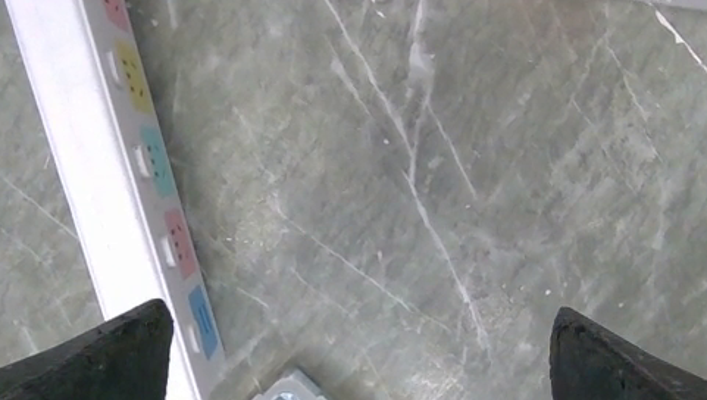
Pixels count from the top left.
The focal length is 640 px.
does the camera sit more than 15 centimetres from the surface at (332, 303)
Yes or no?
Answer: yes
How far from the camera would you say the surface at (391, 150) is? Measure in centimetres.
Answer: 35.1
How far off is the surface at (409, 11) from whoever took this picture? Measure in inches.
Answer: 13.6
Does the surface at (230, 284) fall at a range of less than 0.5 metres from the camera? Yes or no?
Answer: yes
